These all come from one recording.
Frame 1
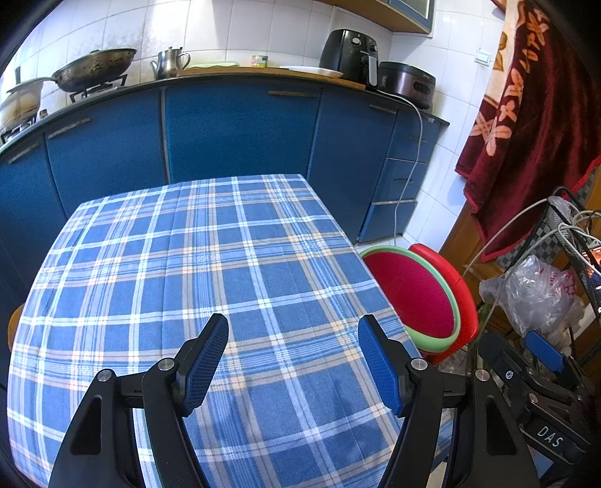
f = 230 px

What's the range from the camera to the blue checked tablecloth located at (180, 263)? 281mm
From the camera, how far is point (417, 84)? 721mm
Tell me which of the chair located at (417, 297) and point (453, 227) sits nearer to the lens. the chair located at (417, 297)
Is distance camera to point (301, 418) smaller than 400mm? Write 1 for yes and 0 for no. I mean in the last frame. 1
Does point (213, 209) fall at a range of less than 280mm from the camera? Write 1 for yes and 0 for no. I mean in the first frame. 0
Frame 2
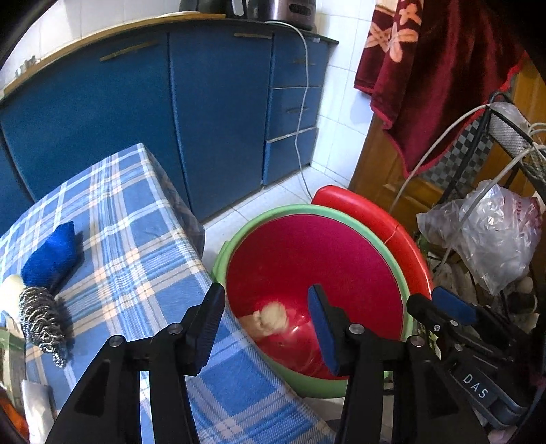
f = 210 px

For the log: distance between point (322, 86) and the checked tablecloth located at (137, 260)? 1096mm
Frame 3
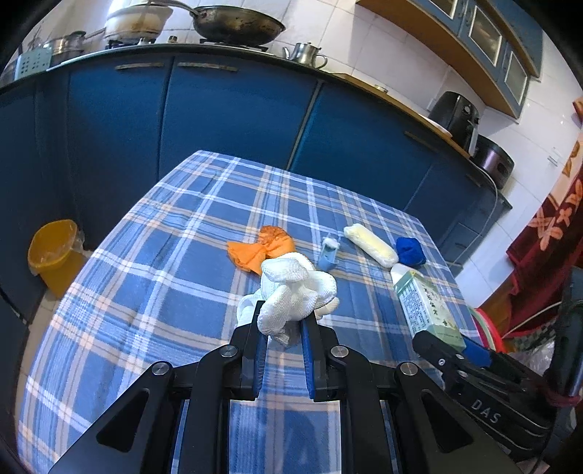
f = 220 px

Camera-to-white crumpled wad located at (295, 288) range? 100mm
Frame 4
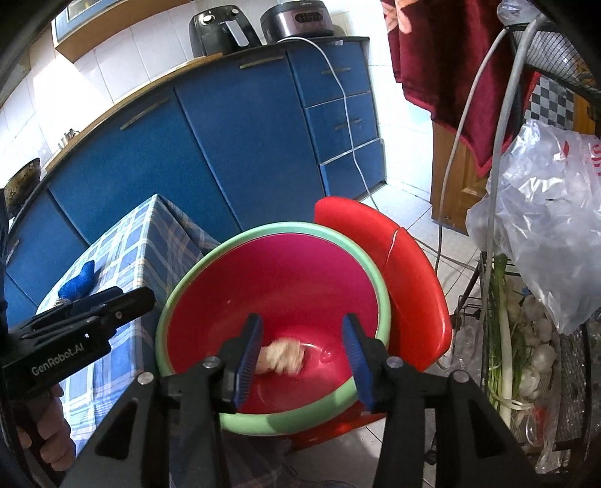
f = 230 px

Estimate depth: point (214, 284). 296mm
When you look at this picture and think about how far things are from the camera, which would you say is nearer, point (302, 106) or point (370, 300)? point (370, 300)
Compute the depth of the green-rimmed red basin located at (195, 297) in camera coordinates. 272mm
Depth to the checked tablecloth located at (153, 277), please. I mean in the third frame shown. 178mm
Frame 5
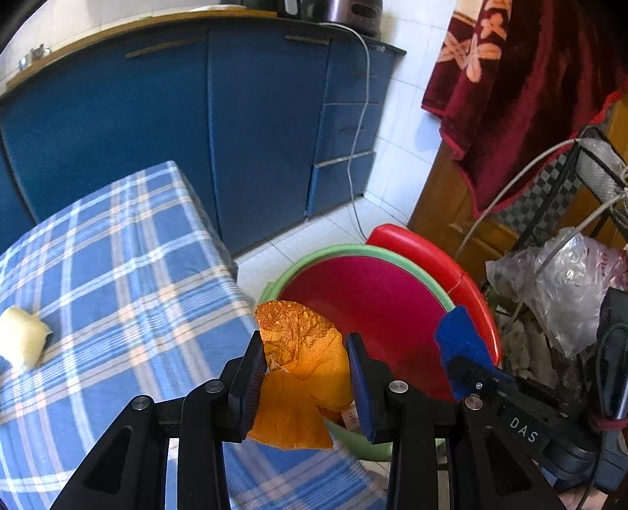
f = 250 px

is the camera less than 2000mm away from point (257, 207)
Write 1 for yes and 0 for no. 1
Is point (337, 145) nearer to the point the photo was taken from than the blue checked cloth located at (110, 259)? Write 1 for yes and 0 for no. 0
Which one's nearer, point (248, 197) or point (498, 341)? point (498, 341)
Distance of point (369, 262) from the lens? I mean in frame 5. 324mm
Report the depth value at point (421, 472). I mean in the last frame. 39mm
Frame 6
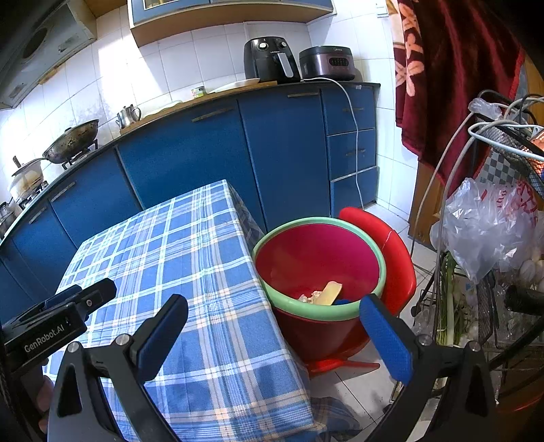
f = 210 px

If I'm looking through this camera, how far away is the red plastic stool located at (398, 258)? 338mm
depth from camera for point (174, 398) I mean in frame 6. 151mm
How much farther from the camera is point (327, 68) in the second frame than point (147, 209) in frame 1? 411mm
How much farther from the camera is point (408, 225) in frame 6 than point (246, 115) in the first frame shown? 502mm
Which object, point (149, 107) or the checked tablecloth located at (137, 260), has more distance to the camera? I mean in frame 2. point (149, 107)
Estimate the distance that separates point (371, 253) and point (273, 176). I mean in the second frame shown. 822mm
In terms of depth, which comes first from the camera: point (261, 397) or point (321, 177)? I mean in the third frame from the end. point (261, 397)
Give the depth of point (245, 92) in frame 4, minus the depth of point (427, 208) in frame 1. -623mm
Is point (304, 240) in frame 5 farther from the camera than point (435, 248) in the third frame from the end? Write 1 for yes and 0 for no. 1
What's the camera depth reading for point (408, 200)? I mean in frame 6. 1030mm
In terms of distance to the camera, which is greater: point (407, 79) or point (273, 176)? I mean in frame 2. point (273, 176)
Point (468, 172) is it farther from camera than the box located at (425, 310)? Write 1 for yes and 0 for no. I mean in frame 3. 1
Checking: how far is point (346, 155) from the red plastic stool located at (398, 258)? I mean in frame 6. 804mm
